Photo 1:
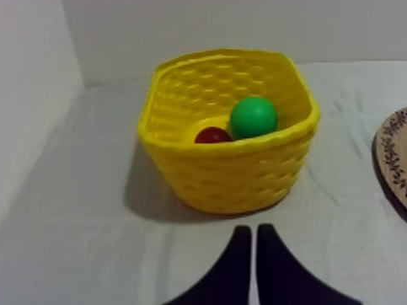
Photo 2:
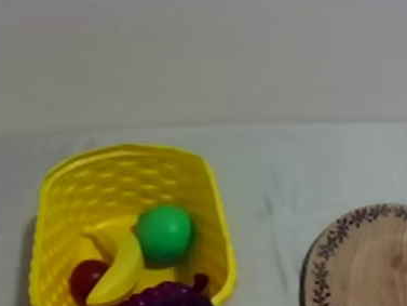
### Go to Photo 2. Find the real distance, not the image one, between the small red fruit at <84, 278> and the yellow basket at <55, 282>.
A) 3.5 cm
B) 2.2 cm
A

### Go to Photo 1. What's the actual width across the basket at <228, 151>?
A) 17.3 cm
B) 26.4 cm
A

